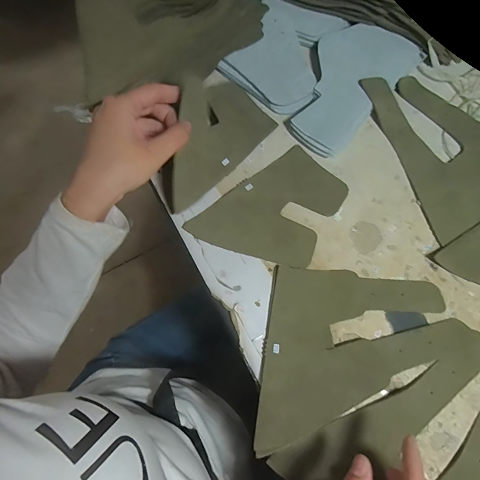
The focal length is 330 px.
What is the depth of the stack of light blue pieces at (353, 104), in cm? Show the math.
Opposite edges: (393, 32), (297, 140)
Real span ~ 16.5 cm
Apparent span = sqrt((393 - 297)**2 + (140 - 32)**2) = 144 px
Depth = focal length * real span / apparent span = 330 * 16.5 / 144 = 37.8 cm
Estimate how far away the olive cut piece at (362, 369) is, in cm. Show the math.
Opposite edges: (265, 336), (470, 336)
Real span ~ 18.7 cm
Apparent span = 470 - 265 = 205 px
Depth = focal length * real span / apparent span = 330 * 18.7 / 205 = 30.1 cm
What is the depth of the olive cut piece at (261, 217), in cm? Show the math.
Opposite edges: (300, 147), (241, 253)
Real span ~ 12.5 cm
Apparent span = sqrt((300 - 241)**2 + (253 - 147)**2) = 121 px
Depth = focal length * real span / apparent span = 330 * 12.5 / 121 = 34.1 cm
